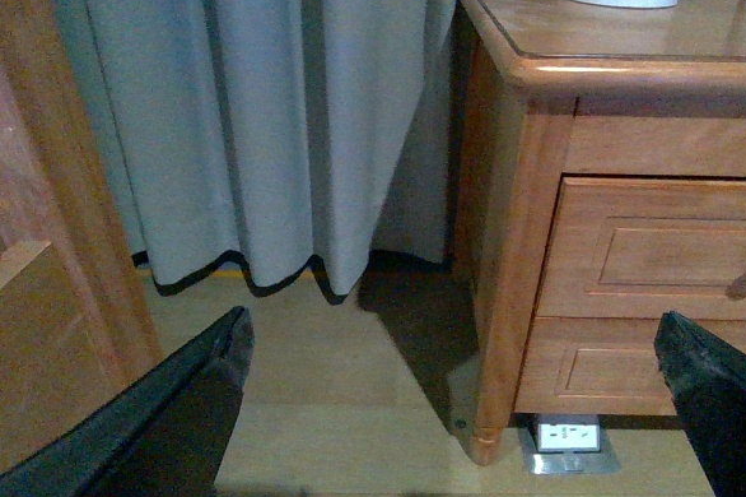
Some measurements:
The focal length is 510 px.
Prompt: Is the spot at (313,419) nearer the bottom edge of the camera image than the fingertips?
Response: Yes.

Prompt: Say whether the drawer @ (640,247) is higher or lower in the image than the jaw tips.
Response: The drawer @ (640,247) is higher in the image.

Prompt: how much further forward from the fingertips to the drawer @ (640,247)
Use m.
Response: Along the tool axis, the drawer @ (640,247) sits beyond the tool tip by 0.286 m.

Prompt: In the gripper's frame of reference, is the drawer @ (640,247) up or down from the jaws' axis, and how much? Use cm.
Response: For the arm to point straight at the drawer @ (640,247), its up/down shift in gripper coordinates is 16.5 cm down.

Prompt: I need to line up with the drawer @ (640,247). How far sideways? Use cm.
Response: The sideways correction needed to align the end effector with the drawer @ (640,247) is 19.1 cm to the right.

